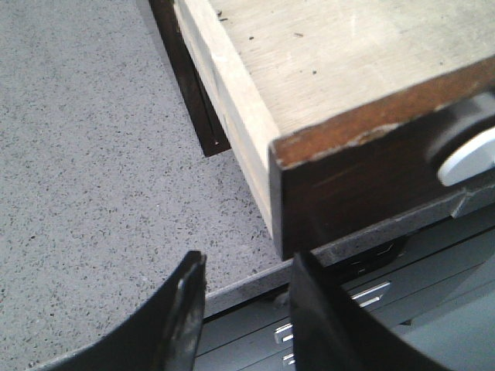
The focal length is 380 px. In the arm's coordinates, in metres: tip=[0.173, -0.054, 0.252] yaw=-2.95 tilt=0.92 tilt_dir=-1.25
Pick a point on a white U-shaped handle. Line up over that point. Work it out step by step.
White U-shaped handle: at (473, 158)
Where the gripper would land: (276, 345)
Offset right in the image ≈ 0.069 m
Offset up in the image ≈ 0.030 m
Image right, in the arm's axes = (cos(yaw), sin(yaw)) = (cos(-2.95), sin(-2.95)) = (-0.982, -0.190)
Image up, in the arm's axes = (-sin(yaw), cos(yaw)) = (0.190, -0.982)
Move = offset right × image right + offset up × image up = 0.069 × (-0.982, -0.190) + 0.030 × (0.190, -0.982) = (-0.062, -0.043) m
Target = tip + move = (0.173, -0.054) + (-0.062, -0.043) = (0.111, -0.097) m
Distance to move = √((-0.062)² + (-0.043)²) = 0.075 m
Lined up already (within 0.02 m)? 0.075 ≥ 0.02, so no
